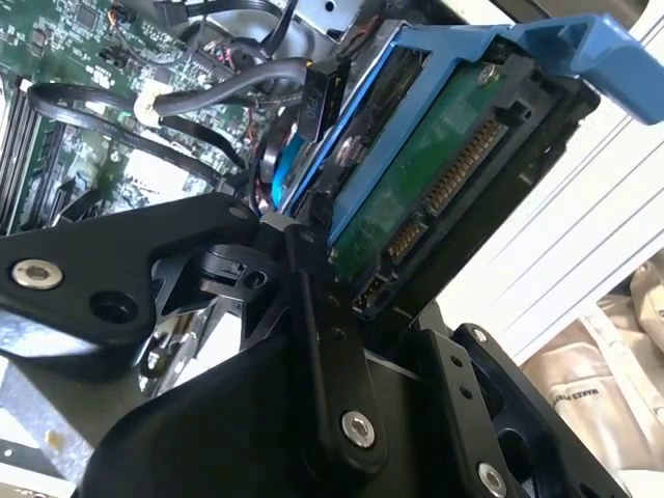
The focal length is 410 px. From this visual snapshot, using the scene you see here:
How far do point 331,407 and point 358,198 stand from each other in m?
0.076

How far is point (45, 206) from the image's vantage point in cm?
33.6

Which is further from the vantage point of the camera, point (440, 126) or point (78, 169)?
point (78, 169)

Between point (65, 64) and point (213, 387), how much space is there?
1.069ft

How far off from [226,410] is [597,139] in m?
0.395

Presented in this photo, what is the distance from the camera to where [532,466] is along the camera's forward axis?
0.287ft

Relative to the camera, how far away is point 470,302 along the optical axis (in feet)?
1.435

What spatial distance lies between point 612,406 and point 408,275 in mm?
562

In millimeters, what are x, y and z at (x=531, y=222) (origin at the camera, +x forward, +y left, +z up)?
(389, -192, 24)

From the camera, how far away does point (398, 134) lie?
4.77 inches

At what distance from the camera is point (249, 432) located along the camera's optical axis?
2.46 inches

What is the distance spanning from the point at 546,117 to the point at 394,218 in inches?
1.64

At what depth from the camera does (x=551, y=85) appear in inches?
3.27

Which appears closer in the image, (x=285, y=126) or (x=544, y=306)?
(x=285, y=126)

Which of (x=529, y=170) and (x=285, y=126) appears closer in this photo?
(x=529, y=170)

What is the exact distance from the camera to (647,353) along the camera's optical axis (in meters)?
0.551

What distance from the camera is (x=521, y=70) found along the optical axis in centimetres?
8.6

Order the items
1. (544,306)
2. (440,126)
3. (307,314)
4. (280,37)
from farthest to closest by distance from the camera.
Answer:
(544,306) → (280,37) → (440,126) → (307,314)

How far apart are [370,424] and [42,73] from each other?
0.353m

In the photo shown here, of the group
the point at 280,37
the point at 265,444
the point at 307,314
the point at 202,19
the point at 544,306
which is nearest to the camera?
the point at 265,444

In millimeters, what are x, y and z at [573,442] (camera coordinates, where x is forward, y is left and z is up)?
(88, -53, -42)

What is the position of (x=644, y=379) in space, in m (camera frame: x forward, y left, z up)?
(0.513, -0.397, -0.166)

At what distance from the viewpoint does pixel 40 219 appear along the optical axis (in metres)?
0.339
